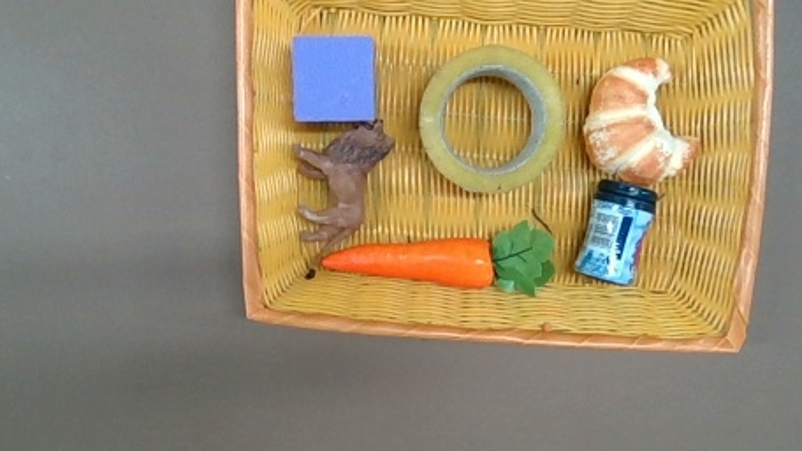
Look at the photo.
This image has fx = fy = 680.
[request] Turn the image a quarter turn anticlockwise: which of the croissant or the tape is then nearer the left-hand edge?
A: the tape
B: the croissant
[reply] A
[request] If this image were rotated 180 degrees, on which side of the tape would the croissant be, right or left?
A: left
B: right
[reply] A
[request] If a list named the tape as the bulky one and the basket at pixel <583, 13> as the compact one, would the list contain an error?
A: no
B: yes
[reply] B
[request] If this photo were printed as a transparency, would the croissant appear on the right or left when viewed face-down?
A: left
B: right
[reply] A
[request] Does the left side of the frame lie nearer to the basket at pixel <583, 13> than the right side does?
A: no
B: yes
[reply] A
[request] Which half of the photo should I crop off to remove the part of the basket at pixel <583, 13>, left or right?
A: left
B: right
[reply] B
